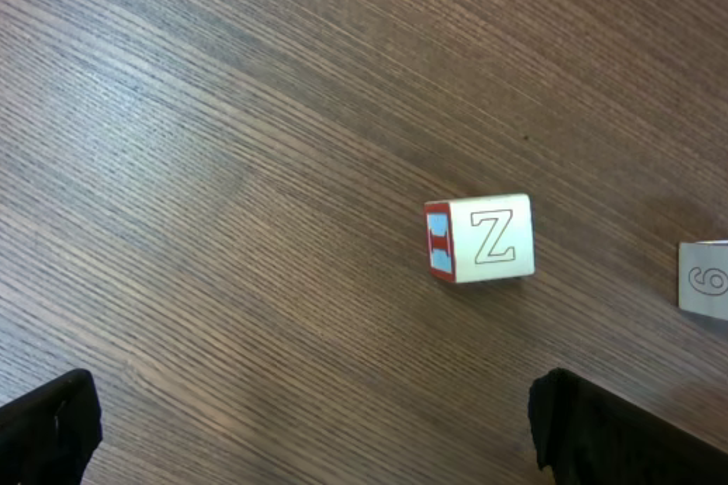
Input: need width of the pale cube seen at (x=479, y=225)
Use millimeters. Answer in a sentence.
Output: The true width of the pale cube seen at (x=479, y=225) is 38 mm.
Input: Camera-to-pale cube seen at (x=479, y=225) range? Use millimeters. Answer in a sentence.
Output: The camera depth at the pale cube seen at (x=479, y=225) is 163 mm.
